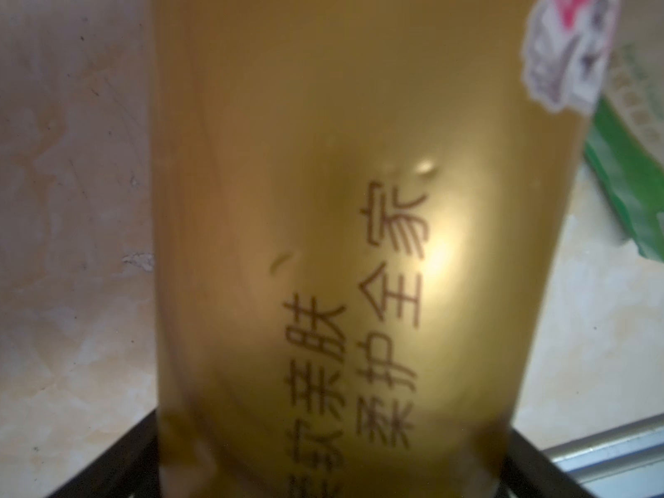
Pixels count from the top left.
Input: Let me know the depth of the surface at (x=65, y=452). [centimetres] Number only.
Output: 14.3
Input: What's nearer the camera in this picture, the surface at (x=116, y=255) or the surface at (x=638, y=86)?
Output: surface at (x=638, y=86)
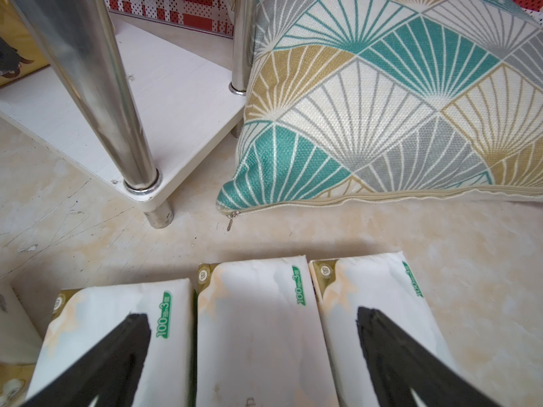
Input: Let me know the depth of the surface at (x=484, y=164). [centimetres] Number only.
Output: 20.3
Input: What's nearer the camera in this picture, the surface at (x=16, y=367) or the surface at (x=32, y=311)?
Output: surface at (x=16, y=367)
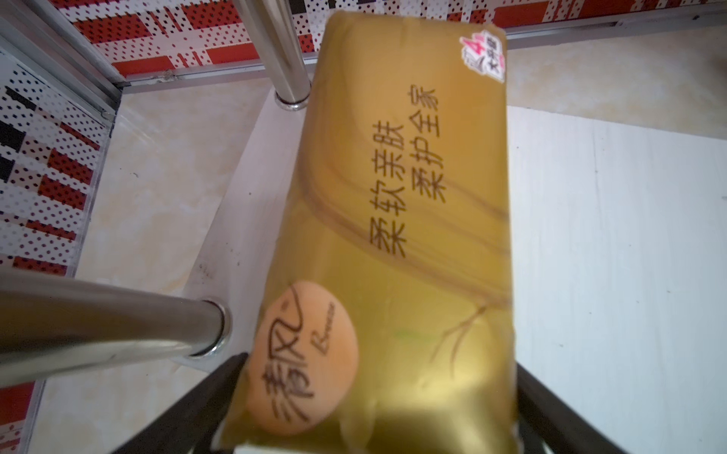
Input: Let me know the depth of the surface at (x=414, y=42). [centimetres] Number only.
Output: 9.6
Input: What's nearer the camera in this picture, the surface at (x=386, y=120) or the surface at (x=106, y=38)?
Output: surface at (x=386, y=120)
